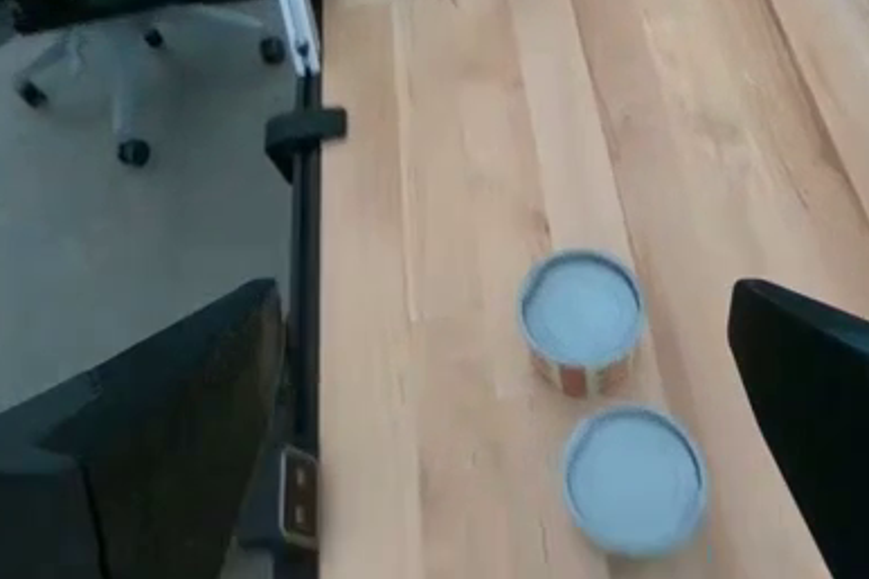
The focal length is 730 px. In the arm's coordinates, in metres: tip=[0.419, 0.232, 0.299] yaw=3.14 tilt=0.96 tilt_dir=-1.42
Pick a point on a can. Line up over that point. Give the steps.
Can: at (581, 303)
Where the gripper would land: (595, 538)
Offset right in the picture ≈ 0.005 m
Offset up in the picture ≈ 0.111 m
Picture right, in the arm's axes = (cos(yaw), sin(yaw)) = (cos(3.14), sin(3.14)) = (-1.000, 0.002)
Picture up, in the arm's axes = (-sin(yaw), cos(yaw)) = (-0.002, -1.000)
Move = offset right * picture right + offset up * picture up = 0.005 * (-1.000, 0.002) + 0.111 * (-0.002, -1.000) = (-0.005, -0.111) m
Goal = tip + move = (0.419, 0.232) + (-0.005, -0.111) = (0.414, 0.121) m
Length of the move = sqrt((-0.005)^2 + (-0.111)^2) = 0.111 m
Lined up already (within 0.02 m)? 0.111 >= 0.02, so no
